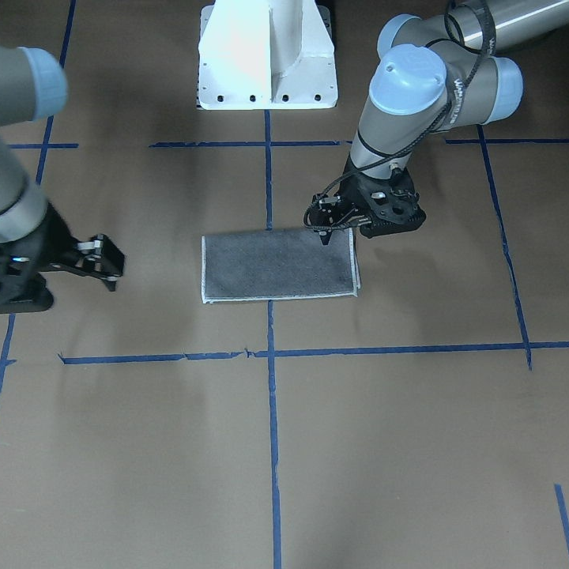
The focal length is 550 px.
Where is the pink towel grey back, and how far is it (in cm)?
(299, 263), 89.0 cm
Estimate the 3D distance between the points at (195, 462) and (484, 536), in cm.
41.1
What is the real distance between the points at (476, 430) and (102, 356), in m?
0.568
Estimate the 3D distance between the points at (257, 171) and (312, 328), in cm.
31.0
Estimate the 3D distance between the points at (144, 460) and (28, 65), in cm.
51.7
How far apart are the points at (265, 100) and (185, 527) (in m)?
0.728
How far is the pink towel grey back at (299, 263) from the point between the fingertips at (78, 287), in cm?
34.0
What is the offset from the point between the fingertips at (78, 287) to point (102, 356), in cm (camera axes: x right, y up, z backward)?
-1.3, -10.4, -11.4
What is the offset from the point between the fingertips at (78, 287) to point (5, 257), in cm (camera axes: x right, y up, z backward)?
0.3, 2.9, 17.4
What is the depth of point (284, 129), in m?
1.010
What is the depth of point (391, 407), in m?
0.809
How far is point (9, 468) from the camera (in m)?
0.753
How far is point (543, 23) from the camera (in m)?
0.759
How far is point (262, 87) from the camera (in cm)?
100.5
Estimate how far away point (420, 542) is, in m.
0.735
